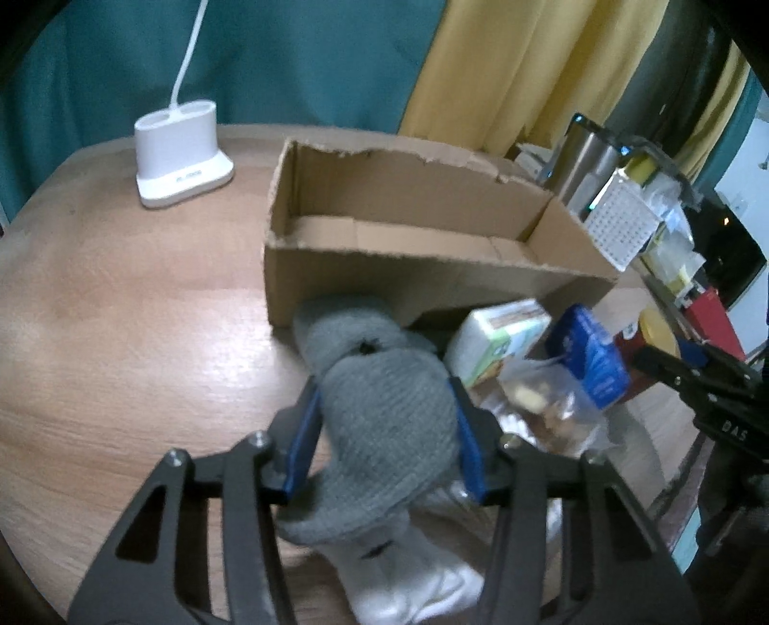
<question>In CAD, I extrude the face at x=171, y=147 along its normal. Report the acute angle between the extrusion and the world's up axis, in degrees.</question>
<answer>89 degrees</answer>
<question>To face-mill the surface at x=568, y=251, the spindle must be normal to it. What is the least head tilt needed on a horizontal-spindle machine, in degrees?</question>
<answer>1 degree</answer>
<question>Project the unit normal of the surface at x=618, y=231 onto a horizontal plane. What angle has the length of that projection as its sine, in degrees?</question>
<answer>87 degrees</answer>
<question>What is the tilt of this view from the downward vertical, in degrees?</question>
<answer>40 degrees</answer>
